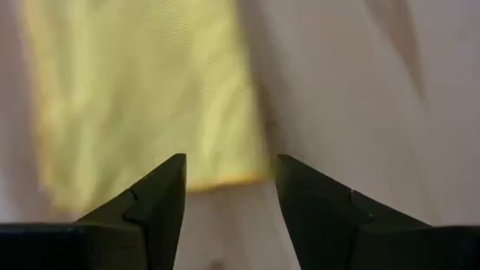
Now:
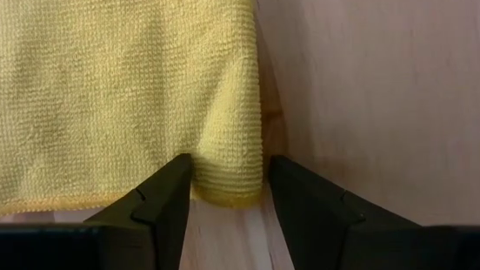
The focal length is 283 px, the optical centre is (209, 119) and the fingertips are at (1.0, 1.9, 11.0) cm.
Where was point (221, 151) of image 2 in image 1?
[234, 144]
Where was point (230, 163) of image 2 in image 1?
[241, 152]
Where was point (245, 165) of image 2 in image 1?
[251, 152]
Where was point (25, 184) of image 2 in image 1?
[120, 181]
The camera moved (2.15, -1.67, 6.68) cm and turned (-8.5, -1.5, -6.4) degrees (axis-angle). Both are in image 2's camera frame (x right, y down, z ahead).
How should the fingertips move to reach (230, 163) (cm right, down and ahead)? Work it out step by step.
In image 1: (241, 152)
Lens distortion: small
Without the rotation = (241, 152) rotated by (8.5, 1.5, 6.4) degrees = (247, 114)
Disparity in y = 114 - 163 = -49 px
Pixels from centre = 114 - 119 = -5 px
Depth = (focal length · move down - pixels from centre · move ahead) / disparity = (283 · (-1.67) - (-5) · 6.68) / (-49) = (-472.61 - (-33.4)) / (-49) = -439.21 / (-49) = 9.0 cm
Right of the camera = (x - centre x) · depth / focal length = (230 - 209) · 9.0 / 283 = 0.7 cm
Down from the camera = (y - centre y) · depth / focal length = (163 - 119) · 9.0 / 283 = 1.4 cm
Offset = (right, down, depth) - fingertips = (0.7, 1.4, 9.0) - (1.0, 1.9, 11.0) = (-0.3, -0.5, -2.0) cm
Between the fingers? maybe
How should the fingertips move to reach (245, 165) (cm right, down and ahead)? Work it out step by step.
In image 1: (251, 152)
Lens distortion: small
Without the rotation = (251, 152) rotated by (8.5, 1.5, 6.4) degrees = (257, 115)
Disparity in y = 115 - 165 = -50 px
Pixels from centre = 115 - 119 = -4 px
Depth = (focal length · move down - pixels from centre · move ahead) / disparity = (283 · (-1.67) - (-4) · 6.68) / (-50) = (-472.61 - (-26.72)) / (-50) = -445.89 / (-50) = 8.9 cm
Right of the camera = (x - centre x) · depth / focal length = (245 - 209) · 8.9 / 283 = 1.1 cm
Down from the camera = (y - centre y) · depth / focal length = (165 - 119) · 8.9 / 283 = 1.4 cm
Offset = (right, down, depth) - fingertips = (1.1, 1.4, 8.9) - (1.0, 1.9, 11.0) = (0.1, -0.5, -2.1) cm
Between the fingers? maybe
